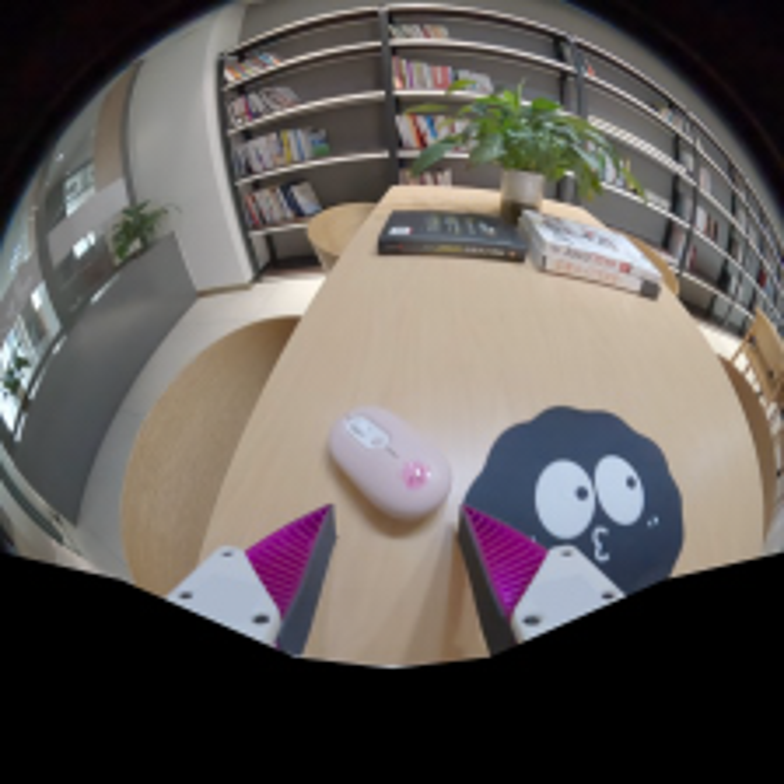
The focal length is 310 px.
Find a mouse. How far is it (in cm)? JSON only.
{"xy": [404, 474], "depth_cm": 19.0}
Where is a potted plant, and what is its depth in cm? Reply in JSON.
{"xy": [526, 155], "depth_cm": 39.9}
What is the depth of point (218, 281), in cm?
204.3
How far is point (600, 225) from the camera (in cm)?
67.4
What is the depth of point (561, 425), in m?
0.24
